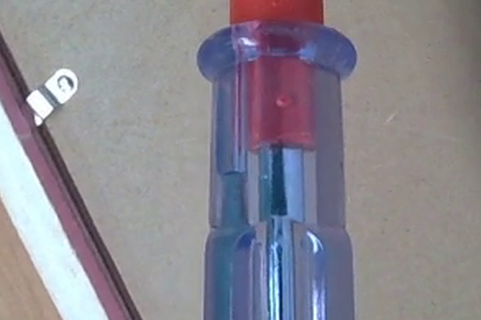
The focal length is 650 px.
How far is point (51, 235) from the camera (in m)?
0.209
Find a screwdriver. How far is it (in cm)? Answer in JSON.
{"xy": [279, 283], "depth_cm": 8.3}
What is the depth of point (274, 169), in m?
0.087
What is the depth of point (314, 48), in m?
0.090
